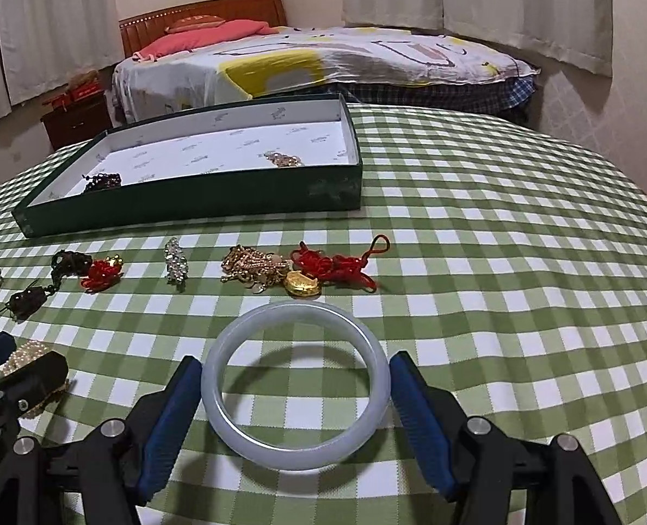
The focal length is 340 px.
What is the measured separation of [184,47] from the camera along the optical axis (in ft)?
5.377

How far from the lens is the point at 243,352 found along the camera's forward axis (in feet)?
0.488

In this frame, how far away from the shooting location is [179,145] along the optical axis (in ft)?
1.194

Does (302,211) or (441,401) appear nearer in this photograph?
(441,401)

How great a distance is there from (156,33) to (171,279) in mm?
2648

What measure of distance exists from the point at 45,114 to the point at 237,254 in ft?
7.487

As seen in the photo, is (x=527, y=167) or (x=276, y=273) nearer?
(x=276, y=273)

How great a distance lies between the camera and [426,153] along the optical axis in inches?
12.39

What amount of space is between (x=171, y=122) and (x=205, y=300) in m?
0.319

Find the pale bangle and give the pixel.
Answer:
(295, 385)

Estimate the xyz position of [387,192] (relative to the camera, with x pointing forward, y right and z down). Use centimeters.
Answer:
(25.5, 5.0, -5.5)

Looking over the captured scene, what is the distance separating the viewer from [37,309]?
0.554 ft

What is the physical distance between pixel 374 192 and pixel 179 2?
277.2cm

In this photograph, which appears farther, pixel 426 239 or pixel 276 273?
pixel 426 239

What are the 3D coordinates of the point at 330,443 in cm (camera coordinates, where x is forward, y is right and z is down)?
(9.4, 0.3, 5.7)

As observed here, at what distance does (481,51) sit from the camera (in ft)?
3.609

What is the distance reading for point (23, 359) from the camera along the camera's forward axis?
116 mm

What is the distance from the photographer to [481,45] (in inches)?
46.63
